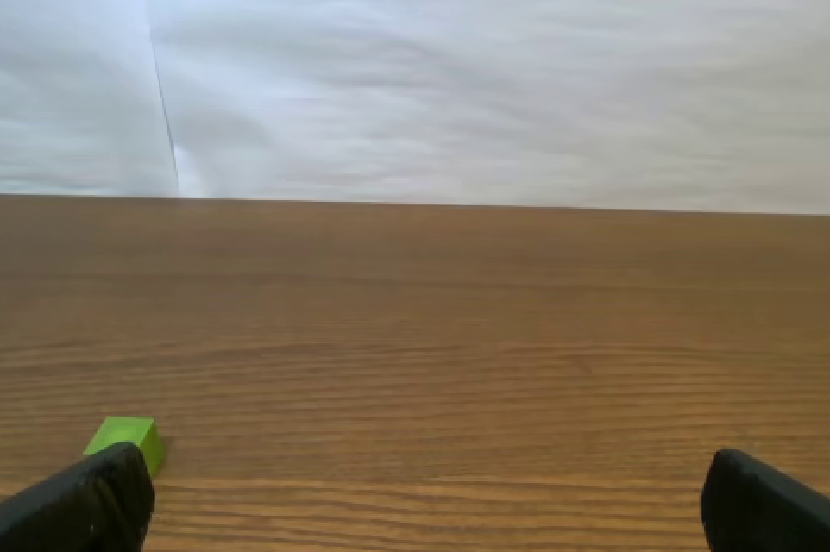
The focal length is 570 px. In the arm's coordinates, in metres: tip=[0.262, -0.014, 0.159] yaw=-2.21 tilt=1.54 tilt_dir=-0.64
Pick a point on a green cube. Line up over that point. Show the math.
Green cube: at (121, 428)
Going straight down, the gripper lands: below the image
Error right in the image ≈ -0.160 m
Error up in the image ≈ 0.151 m
Image right, in the arm's axes = (cos(yaw), sin(yaw)) = (cos(-2.21), sin(-2.21)) = (-0.597, -0.803)
Image up, in the arm's axes = (-sin(yaw), cos(yaw)) = (0.803, -0.597)
Move = error right × image right + error up × image up = -0.160 × (-0.597, -0.803) + 0.151 × (0.803, -0.597) = (0.217, 0.038) m
New position = tip + move = (0.262, -0.014) + (0.217, 0.038) = (0.479, 0.024) m
Length of the move = √(0.217² + 0.038²) = 0.220 m
Lined up to begin with (within 0.02 m)? 0.220 ≥ 0.02, so no
